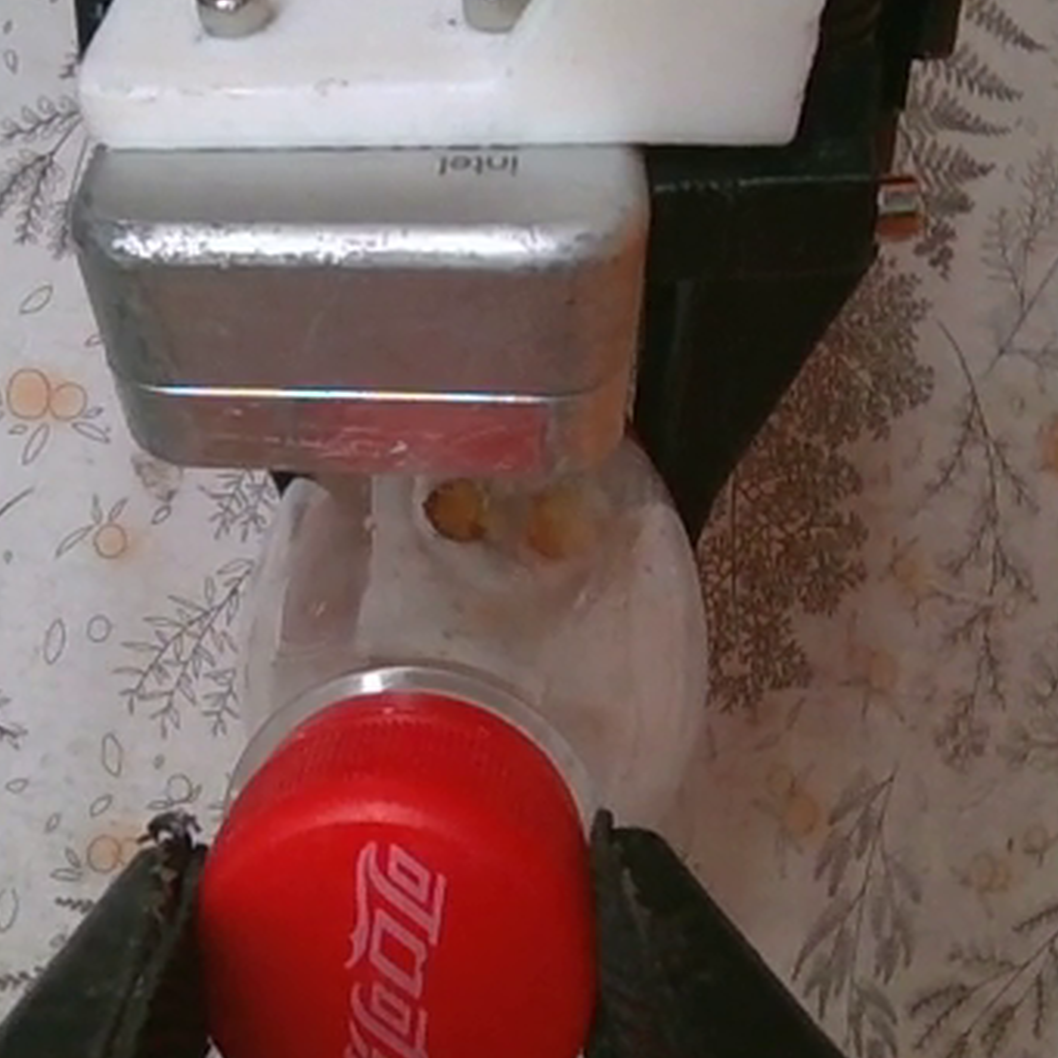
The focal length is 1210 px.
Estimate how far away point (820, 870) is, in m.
0.338
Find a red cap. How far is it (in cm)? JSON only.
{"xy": [392, 910], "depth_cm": 8.2}
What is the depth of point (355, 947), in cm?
8.3
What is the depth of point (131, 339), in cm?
8.9
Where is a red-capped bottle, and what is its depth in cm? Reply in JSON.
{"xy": [432, 975], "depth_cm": 8.3}
